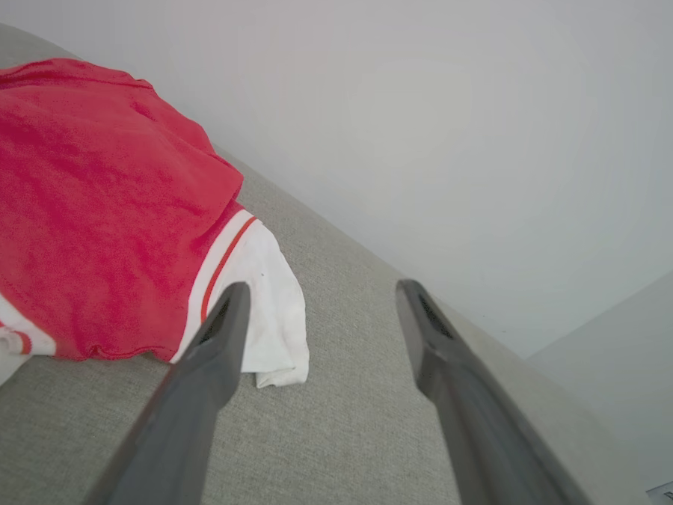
- the point at (280, 158) depth estimate (metres): 0.539
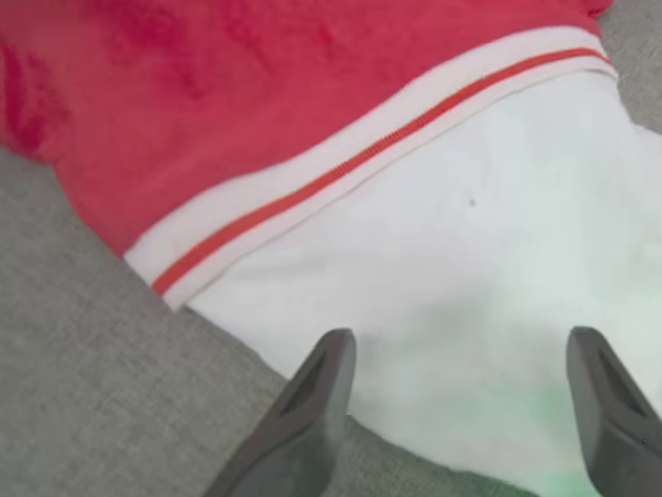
- the point at (278, 447) depth estimate (metres): 0.079
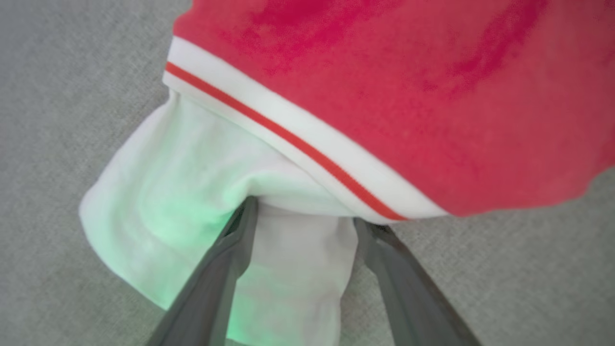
- the point at (514, 20) depth estimate (metres): 0.086
